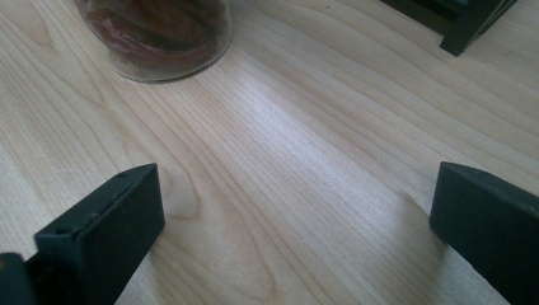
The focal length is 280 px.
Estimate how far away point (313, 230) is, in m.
0.094
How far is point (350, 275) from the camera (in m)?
0.088
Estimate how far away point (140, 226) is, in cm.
7.1
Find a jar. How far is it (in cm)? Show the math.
Location: (165, 36)
Endpoints: (102, 40), (229, 40)
Span in pixels = 229 - 102 = 127 px
Real span ≈ 5.3 cm
Depth = focal length * real span / span in pixels = 280 * 5.3 / 127 = 11.7 cm
